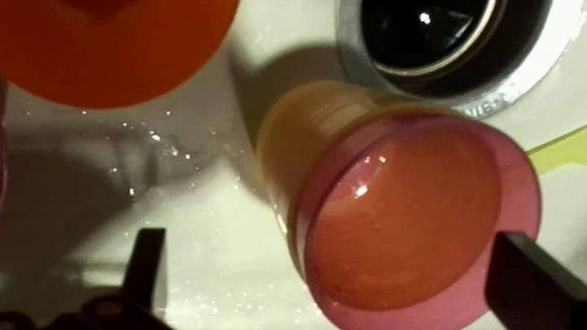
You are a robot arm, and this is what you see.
How far does the orange cup near 94,58 lie from the point of view of this shot?
Around 16.8 cm.
Is the yellow cup near 306,118 or the point at 306,174 the nearer one?
The point at 306,174.
How distant is the orange cup near 94,58 from the point at 435,295?
Around 13.4 cm.
closest to cam between the point at 524,132 and the point at 435,295?
The point at 435,295.
